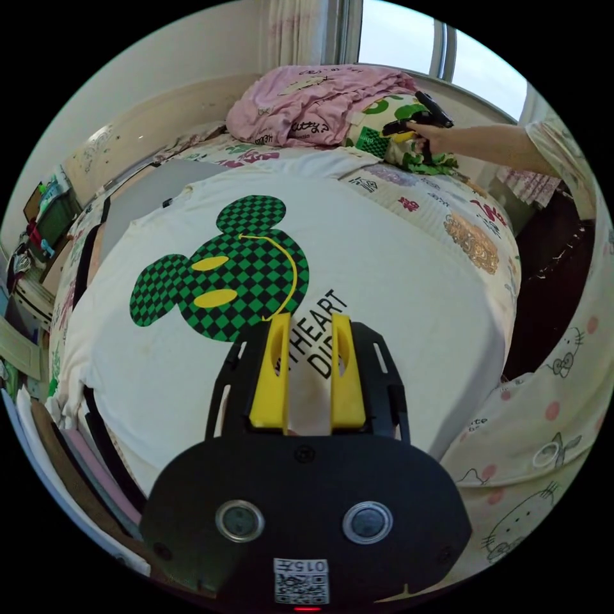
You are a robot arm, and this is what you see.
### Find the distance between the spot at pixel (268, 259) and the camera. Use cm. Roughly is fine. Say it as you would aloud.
twenty-five centimetres

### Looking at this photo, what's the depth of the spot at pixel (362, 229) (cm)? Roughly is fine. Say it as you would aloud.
thirty centimetres

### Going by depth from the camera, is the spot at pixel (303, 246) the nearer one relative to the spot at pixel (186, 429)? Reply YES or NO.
NO

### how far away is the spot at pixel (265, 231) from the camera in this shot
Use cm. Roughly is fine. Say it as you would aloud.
twenty-eight centimetres

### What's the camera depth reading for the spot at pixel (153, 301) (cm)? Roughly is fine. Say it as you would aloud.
twenty-two centimetres

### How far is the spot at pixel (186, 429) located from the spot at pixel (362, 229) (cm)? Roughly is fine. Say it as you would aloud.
forty centimetres

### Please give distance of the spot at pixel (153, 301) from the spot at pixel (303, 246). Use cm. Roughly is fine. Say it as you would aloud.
twenty-five centimetres

